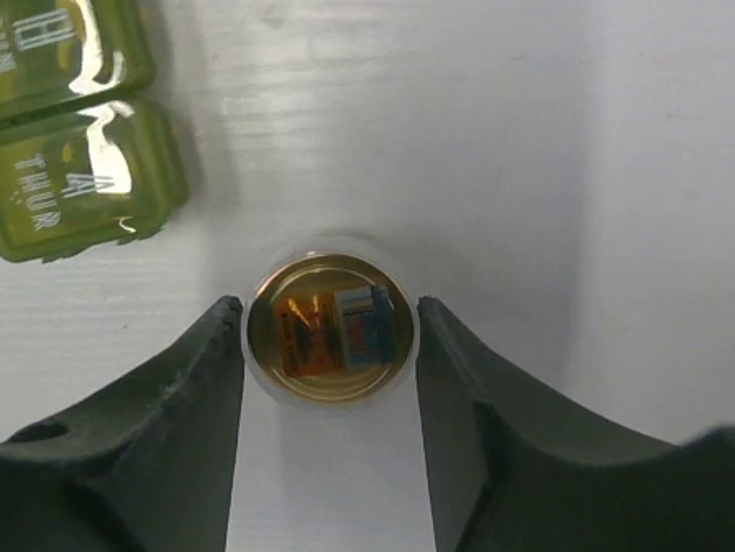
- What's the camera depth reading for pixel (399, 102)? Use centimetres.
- 14.7 cm
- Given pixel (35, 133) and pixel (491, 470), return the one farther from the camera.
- Pixel (35, 133)
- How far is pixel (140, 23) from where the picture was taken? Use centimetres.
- 13.2 cm
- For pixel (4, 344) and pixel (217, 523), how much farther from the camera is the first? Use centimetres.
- 4.9 cm
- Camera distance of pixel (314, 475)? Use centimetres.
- 17.0 cm
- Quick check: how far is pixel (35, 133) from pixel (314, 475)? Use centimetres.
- 10.7 cm
